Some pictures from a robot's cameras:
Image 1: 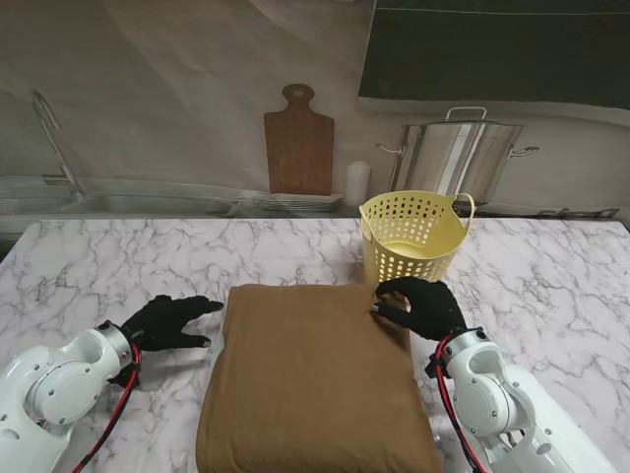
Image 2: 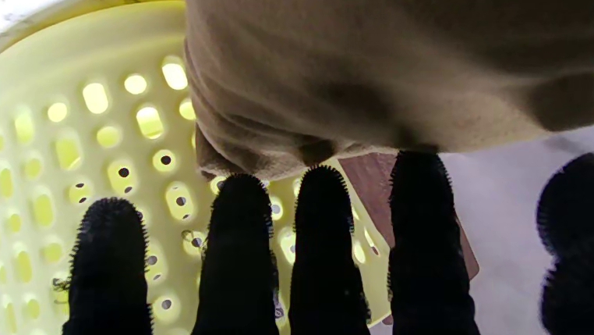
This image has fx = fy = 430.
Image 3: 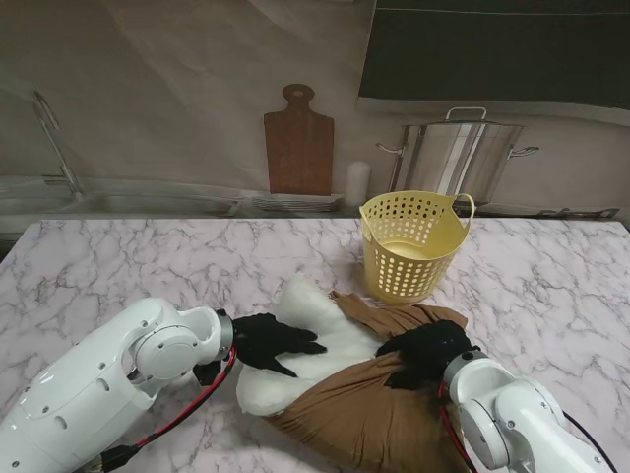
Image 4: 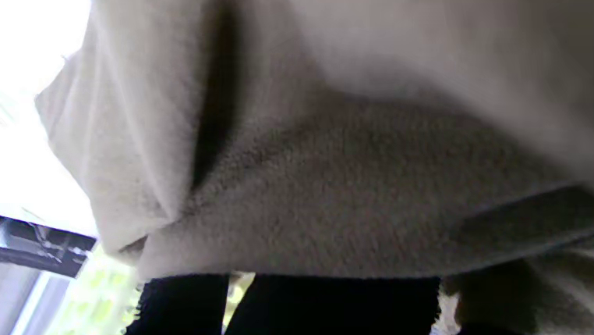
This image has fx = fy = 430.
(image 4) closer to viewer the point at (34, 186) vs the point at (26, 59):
the point at (26, 59)
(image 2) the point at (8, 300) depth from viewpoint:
18.7 centimetres
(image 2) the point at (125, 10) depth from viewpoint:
18.2 centimetres
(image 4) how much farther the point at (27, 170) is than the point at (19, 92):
11.0 centimetres
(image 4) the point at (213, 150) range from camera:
6.8 centimetres
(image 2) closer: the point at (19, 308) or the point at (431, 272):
the point at (431, 272)
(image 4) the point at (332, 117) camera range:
6.2 centimetres
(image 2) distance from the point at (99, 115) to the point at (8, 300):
8.4 centimetres
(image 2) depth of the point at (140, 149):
17.6 centimetres
